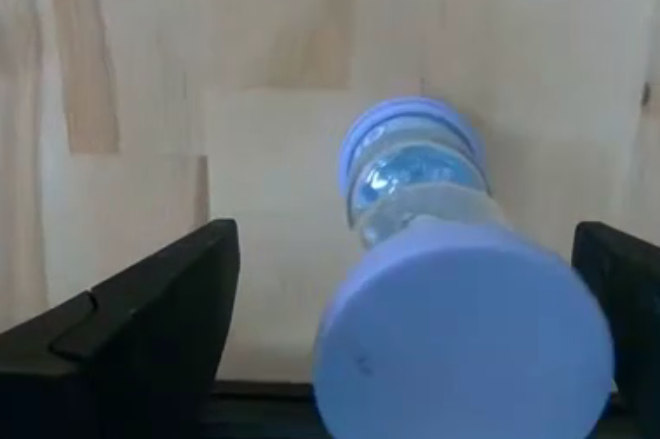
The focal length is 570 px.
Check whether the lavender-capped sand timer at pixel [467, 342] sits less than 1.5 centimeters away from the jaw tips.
No
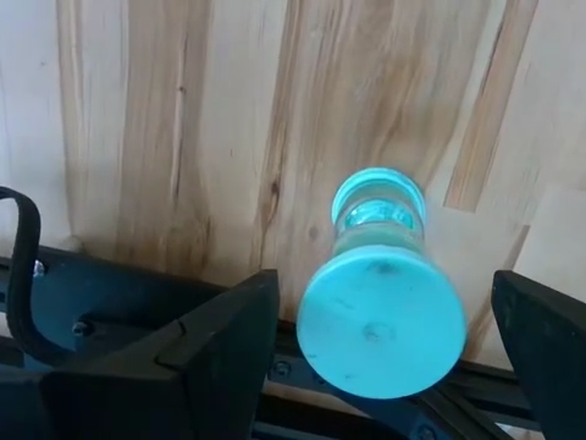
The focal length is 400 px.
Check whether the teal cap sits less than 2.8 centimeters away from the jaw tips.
Yes
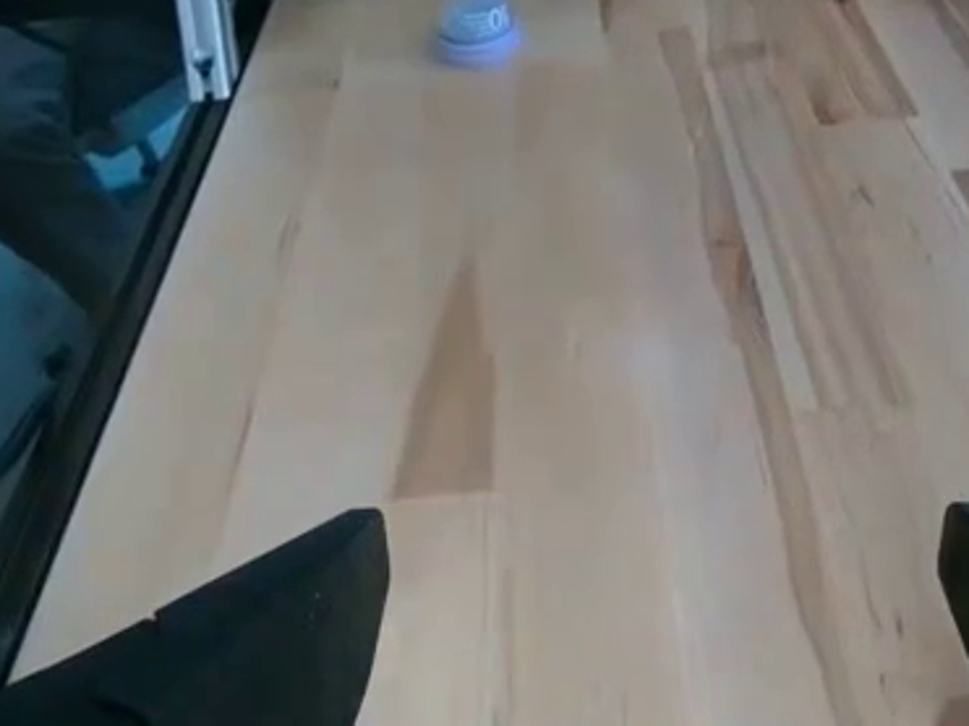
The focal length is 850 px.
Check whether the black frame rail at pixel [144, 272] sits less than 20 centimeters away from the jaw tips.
No
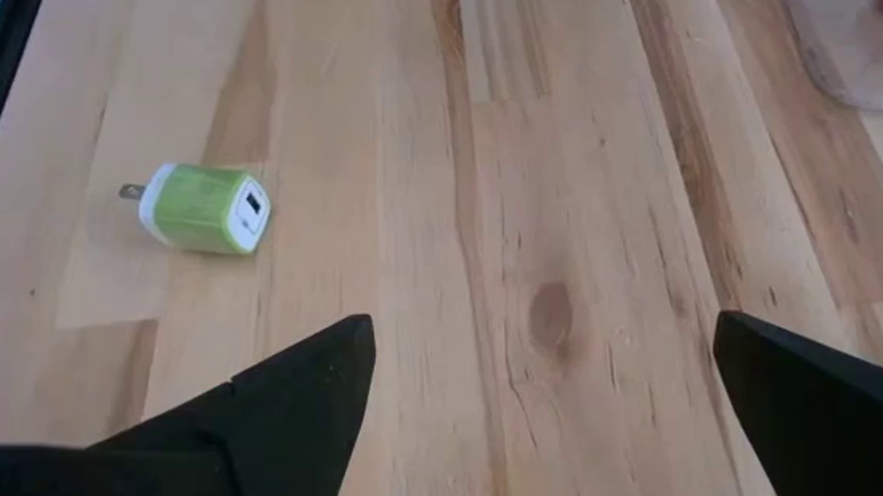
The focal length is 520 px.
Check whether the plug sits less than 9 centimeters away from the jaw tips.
No
